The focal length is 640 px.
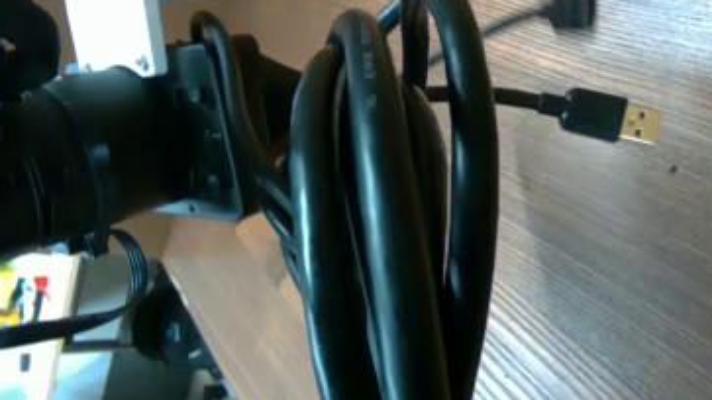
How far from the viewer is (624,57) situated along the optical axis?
315 mm

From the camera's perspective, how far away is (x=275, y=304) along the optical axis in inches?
24.14

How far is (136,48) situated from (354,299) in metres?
0.202

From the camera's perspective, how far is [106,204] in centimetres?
22.0

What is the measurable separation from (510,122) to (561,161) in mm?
47

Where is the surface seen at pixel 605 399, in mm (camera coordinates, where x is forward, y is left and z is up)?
(305, -125, -100)

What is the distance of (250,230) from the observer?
676mm

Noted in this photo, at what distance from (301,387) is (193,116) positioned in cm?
37.5

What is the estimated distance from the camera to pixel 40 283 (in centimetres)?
214.6

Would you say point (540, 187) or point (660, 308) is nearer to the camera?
point (660, 308)

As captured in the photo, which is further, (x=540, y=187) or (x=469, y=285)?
(x=540, y=187)

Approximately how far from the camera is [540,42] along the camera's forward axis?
1.193 ft

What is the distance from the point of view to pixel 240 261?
688 millimetres

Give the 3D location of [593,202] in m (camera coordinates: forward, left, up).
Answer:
(0.322, -0.125, -0.001)

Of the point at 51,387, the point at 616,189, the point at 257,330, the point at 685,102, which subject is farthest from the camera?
the point at 51,387

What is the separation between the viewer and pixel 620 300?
30.3 centimetres

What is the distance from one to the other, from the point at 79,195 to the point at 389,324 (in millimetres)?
176

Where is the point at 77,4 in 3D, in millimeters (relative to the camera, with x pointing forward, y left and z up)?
(264, 109, 77)

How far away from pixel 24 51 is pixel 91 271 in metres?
2.357

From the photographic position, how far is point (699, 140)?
0.277 meters

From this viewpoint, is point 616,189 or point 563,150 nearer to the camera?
point 616,189

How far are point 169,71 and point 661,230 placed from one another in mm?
226

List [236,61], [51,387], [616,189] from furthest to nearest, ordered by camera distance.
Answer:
[51,387]
[616,189]
[236,61]
